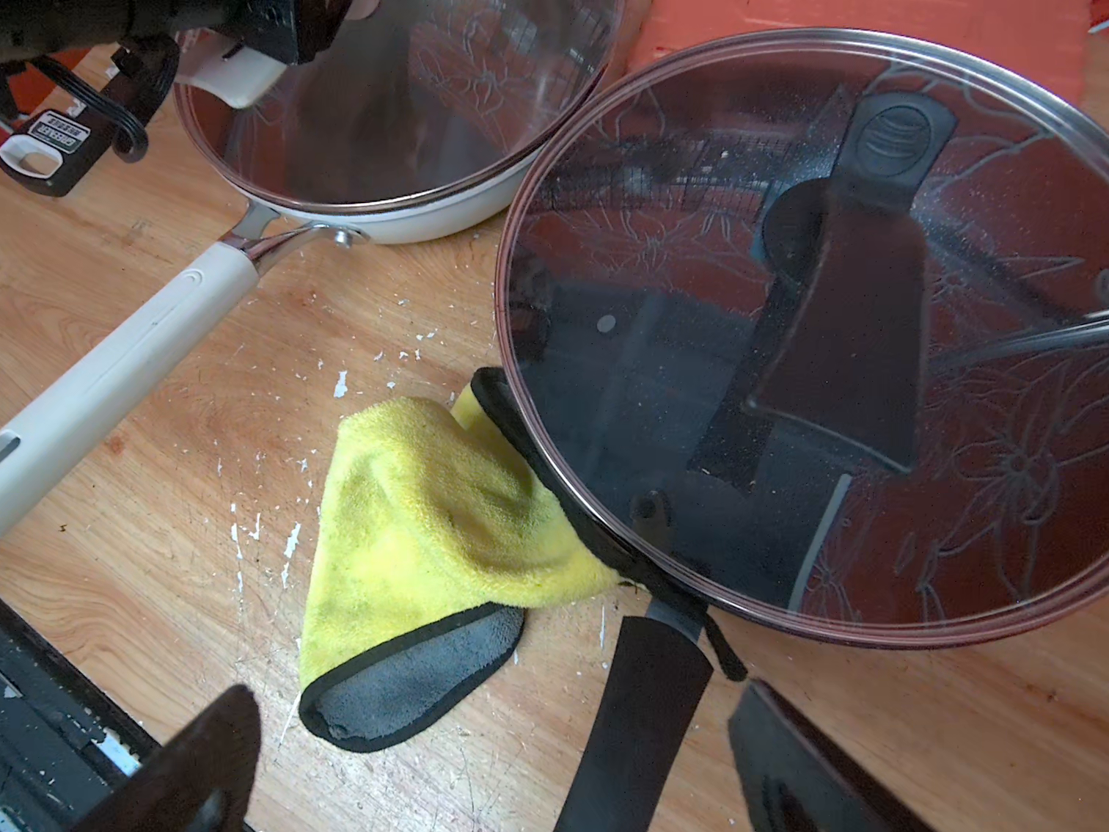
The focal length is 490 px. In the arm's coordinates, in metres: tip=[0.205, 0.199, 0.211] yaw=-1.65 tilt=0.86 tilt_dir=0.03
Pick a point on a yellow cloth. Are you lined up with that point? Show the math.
Yellow cloth: at (448, 533)
Where the gripper would land if it went straight down: (548, 668)
Gap right in the picture ≈ -0.040 m
Gap up in the picture ≈ 0.055 m
Picture right, in the arm's axes = (cos(yaw), sin(yaw)) = (cos(-1.65), sin(-1.65)) = (-0.079, -0.997)
Picture up, in the arm's axes = (-sin(yaw), cos(yaw)) = (0.997, -0.079)
Move = gap right × picture right + gap up × picture up = -0.040 × (-0.079, -0.997) + 0.055 × (0.997, -0.079) = (0.058, 0.036) m
Target = tip + move = (0.205, 0.199) + (0.058, 0.036) = (0.263, 0.235) m
Distance to move = √(0.058² + 0.036²) = 0.068 m
Lined up (within 0.02 m)? 0.068 ≥ 0.02, so no
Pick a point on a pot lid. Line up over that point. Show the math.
Pot lid: at (854, 288)
Where the gripper would land if it went straight down: (548, 668)
Gap right in the picture ≈ 0.104 m
Gap up in the picture ≈ 0.106 m
Picture right, in the arm's axes = (cos(yaw), sin(yaw)) = (cos(-1.65), sin(-1.65)) = (-0.079, -0.997)
Picture up, in the arm's axes = (-sin(yaw), cos(yaw)) = (0.997, -0.079)
Move = gap right × picture right + gap up × picture up = 0.104 × (-0.079, -0.997) + 0.106 × (0.997, -0.079) = (0.097, -0.112) m
Target = tip + move = (0.205, 0.199) + (0.097, -0.112) = (0.302, 0.087) m
Distance to move = √(0.097² + (-0.112)²) = 0.148 m
Lined up before moving (within 0.02 m)? 0.148 ≥ 0.02, so no
